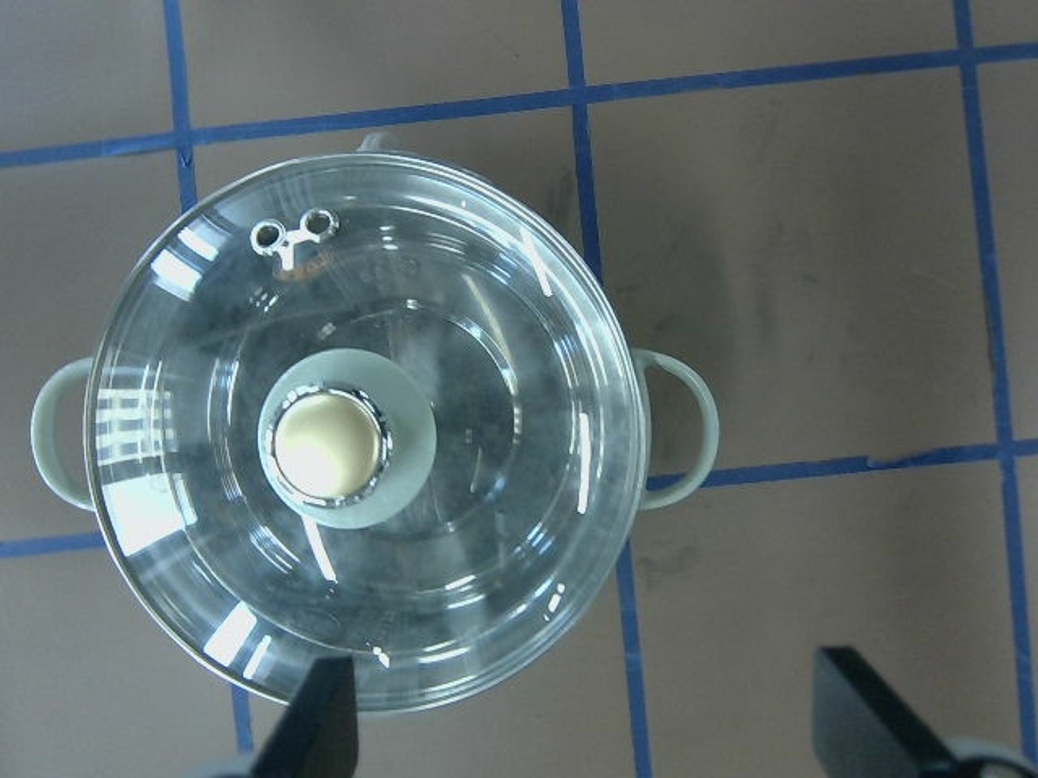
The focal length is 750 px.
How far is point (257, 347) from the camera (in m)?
0.386
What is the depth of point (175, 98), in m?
0.454
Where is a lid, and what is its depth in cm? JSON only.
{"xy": [365, 422], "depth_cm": 26.6}
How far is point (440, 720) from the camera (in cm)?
46.4
